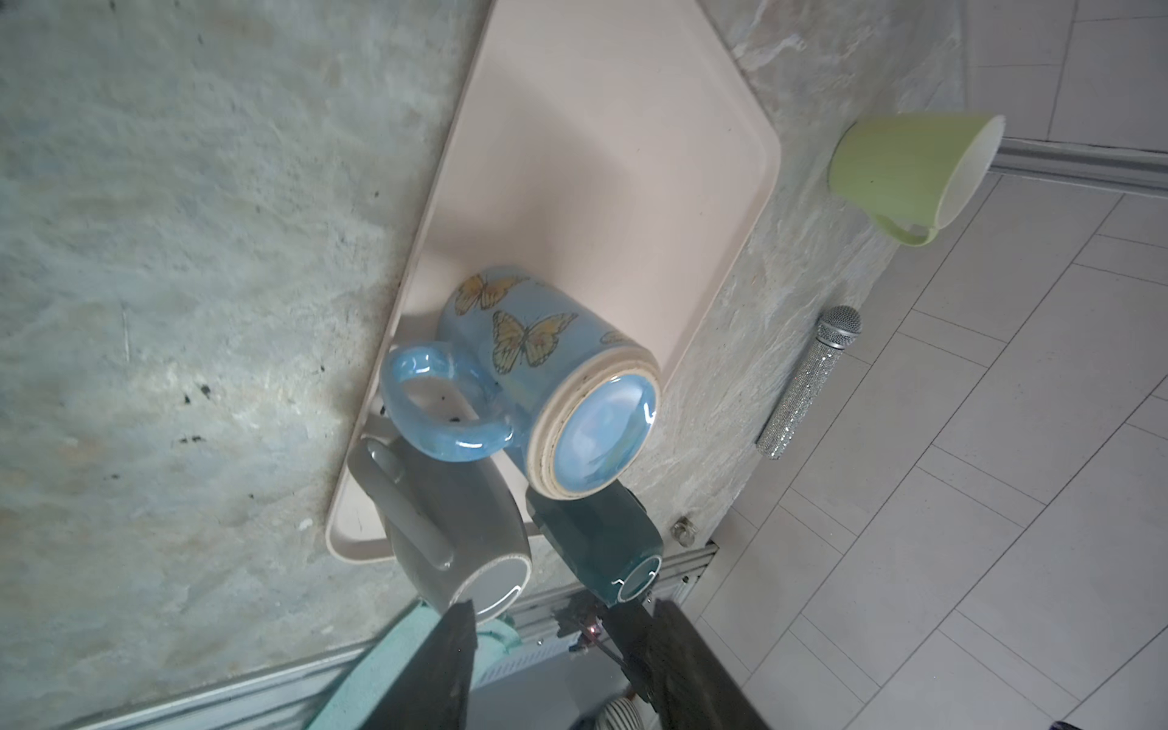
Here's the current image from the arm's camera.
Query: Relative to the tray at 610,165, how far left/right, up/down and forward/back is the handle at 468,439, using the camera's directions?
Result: 72 millimeters to the left, then 155 millimeters down, then 78 millimeters back
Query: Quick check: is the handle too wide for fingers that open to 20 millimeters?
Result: yes
